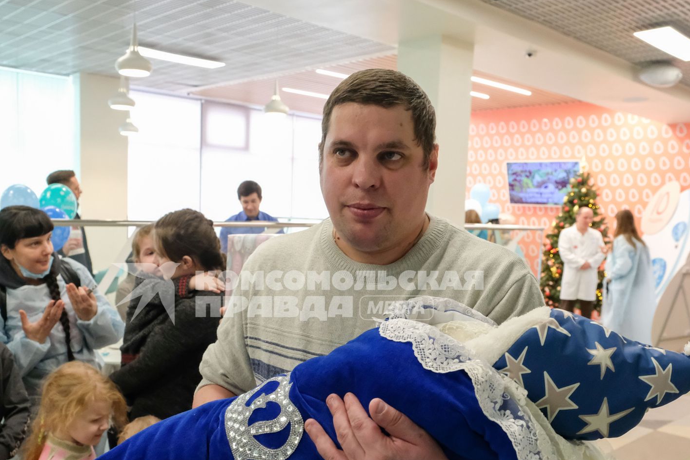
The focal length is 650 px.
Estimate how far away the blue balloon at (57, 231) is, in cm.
337.7
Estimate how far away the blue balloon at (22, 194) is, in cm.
480.9
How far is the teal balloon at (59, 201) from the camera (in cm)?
459.0
